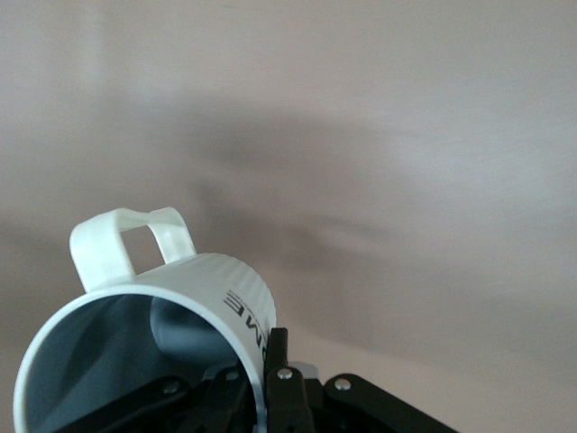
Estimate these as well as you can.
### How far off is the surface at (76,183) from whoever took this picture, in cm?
30.5 centimetres or so.

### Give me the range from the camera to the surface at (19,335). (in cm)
Its depth is about 35.1 centimetres.

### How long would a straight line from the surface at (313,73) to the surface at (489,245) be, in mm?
approx 177 millimetres

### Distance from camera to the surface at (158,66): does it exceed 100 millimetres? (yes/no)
Yes.

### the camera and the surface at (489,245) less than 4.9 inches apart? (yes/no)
No.

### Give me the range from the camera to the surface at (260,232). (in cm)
It's about 28.2 centimetres away.

